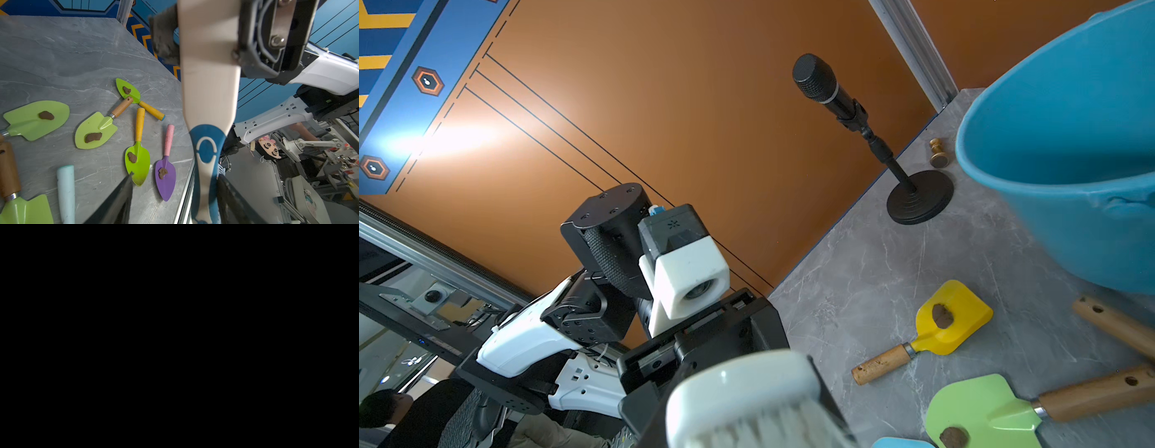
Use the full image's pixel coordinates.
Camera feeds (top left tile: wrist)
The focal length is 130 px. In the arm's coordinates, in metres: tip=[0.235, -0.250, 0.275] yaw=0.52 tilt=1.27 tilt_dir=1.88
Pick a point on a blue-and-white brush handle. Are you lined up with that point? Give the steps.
Blue-and-white brush handle: pixel (208, 116)
Going straight down, the gripper lands at: (175, 180)
Gap right in the image ≈ -0.009 m (measured parallel to the ground, though from here the point appears right of the landing spot)
Gap up in the image ≈ 0.021 m
Image right, in the arm's axes = (cos(yaw), sin(yaw)) = (cos(0.52), sin(0.52)) = (0.868, 0.497)
Image up, in the arm's axes = (-sin(yaw), cos(yaw)) = (-0.497, 0.868)
Move = gap right * image right + gap up * image up = -0.009 * (0.868, 0.497) + 0.021 * (-0.497, 0.868) = (-0.018, 0.014) m
Target = tip + move = (0.235, -0.250) + (-0.018, 0.014) = (0.217, -0.236) m
Length of the move = sqrt((-0.018)^2 + 0.014^2) = 0.023 m
Lined up (within 0.02 m)? 0.023 >= 0.02, so no
